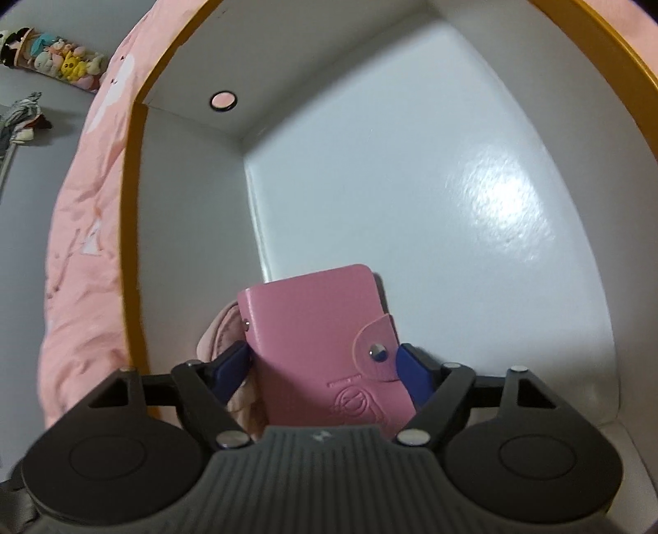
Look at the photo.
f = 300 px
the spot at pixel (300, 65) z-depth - 202 millimeters
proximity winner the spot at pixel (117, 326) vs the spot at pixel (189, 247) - the spot at pixel (189, 247)
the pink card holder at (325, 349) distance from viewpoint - 133 millimeters
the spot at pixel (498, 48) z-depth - 101 millimeters
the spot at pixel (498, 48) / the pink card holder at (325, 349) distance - 169 millimeters
